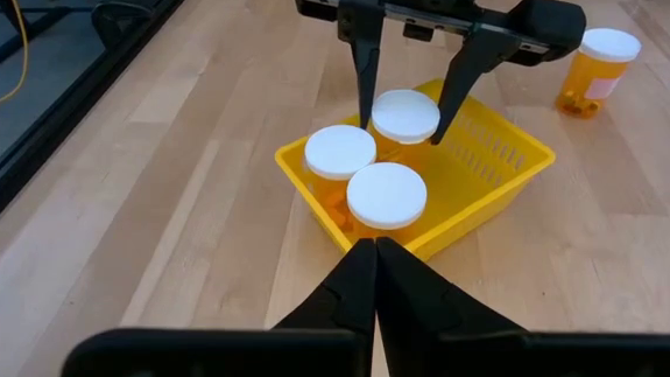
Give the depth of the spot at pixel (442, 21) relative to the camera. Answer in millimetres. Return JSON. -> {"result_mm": 246}
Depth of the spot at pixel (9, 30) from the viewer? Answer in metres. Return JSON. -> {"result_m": 2.692}
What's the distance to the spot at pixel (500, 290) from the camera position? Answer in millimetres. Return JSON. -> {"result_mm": 237}
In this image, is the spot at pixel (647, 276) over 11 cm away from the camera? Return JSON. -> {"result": true}
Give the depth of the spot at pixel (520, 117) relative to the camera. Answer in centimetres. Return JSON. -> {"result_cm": 35.1}
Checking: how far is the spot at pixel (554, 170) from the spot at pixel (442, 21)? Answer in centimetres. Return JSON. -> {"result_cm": 15.5}
